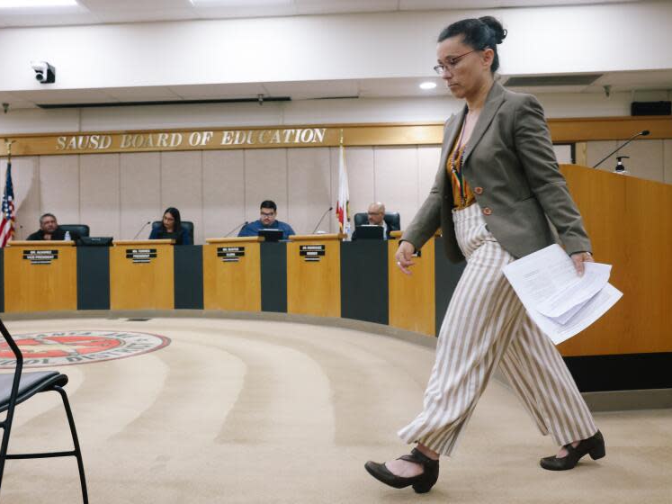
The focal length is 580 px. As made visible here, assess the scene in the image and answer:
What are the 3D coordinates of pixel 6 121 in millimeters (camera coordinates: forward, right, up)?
(8903, -5090, 2024)

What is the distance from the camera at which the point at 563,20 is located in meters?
7.22

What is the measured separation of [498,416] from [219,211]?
6.92 m

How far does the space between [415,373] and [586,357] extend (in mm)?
1171

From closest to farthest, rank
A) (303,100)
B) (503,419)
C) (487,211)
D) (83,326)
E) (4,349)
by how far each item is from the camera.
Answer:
(487,211)
(503,419)
(4,349)
(83,326)
(303,100)

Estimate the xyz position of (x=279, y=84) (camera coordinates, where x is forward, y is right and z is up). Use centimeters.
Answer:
(765, -75, 221)

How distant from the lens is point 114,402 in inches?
111

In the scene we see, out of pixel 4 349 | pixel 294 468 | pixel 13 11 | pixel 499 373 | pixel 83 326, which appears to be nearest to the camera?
pixel 294 468

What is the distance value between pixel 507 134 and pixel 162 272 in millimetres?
5873

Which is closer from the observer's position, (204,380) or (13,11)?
(204,380)

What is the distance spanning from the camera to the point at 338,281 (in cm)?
589

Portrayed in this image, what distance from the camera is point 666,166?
8548mm

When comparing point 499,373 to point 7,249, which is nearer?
point 499,373

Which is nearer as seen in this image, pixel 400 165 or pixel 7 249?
pixel 7 249

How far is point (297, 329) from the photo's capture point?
5584mm

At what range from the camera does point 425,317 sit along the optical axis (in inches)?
183

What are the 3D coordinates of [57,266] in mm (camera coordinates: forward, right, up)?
(6890, -3331, -177)

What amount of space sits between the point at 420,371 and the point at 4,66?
7070 mm

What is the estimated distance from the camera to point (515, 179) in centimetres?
163

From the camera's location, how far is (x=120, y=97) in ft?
27.1

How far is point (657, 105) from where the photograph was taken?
27.8ft

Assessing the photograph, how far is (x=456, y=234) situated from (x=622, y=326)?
1300 mm

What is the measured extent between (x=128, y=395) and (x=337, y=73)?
5.49 meters
